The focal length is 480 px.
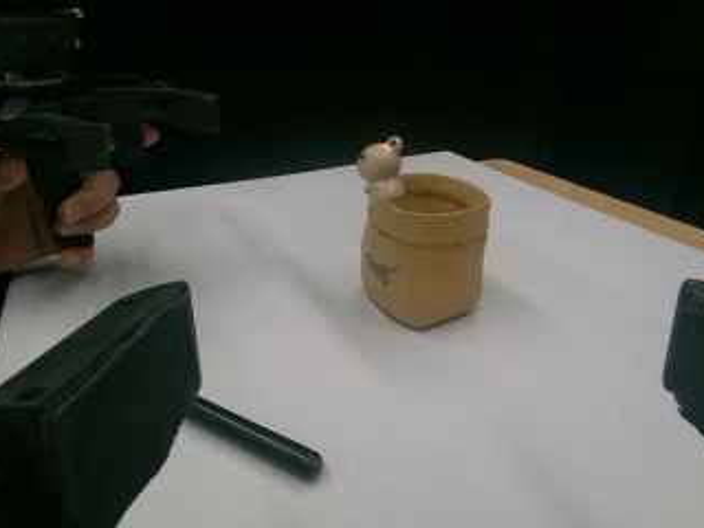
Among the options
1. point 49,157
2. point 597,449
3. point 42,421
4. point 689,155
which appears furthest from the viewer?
point 689,155

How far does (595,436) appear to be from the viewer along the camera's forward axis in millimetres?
216

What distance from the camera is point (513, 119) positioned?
1.359 m

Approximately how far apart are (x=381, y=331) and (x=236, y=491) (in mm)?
128

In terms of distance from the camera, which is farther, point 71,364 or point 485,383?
point 485,383

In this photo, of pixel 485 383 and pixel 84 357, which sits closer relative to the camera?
pixel 84 357

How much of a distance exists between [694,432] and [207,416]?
0.751ft

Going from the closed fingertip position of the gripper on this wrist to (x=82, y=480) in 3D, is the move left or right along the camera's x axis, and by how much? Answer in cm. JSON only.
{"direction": "left", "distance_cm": 4.9}

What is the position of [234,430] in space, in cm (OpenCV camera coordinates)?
(-5.2, 7.4, 21.6)

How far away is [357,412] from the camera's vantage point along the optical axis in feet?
0.774

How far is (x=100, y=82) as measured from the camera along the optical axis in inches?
13.16

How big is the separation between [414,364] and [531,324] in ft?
0.283

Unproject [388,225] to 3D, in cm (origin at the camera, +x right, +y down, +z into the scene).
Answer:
(2.2, -2.2, 27.6)

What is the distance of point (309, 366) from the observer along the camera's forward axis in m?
0.267

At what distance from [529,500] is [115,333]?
0.592ft

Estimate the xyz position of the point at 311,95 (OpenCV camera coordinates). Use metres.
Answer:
(-0.087, -0.370, 1.059)

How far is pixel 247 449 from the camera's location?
21.7cm

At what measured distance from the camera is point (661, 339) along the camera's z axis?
0.280m

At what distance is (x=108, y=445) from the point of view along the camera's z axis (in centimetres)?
6.4

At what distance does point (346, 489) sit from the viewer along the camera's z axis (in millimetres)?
197

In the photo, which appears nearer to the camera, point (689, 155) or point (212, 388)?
point (212, 388)

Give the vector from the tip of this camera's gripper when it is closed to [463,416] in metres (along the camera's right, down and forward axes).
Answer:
(0.038, 0.068, 0.119)

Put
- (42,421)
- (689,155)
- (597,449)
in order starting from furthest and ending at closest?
1. (689,155)
2. (597,449)
3. (42,421)

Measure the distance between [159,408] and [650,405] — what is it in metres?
0.244

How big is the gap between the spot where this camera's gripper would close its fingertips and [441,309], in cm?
18.1

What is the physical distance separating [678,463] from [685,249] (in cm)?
25.3

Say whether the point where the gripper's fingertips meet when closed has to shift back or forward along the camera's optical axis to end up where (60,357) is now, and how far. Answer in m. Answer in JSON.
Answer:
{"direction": "back", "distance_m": 0.047}
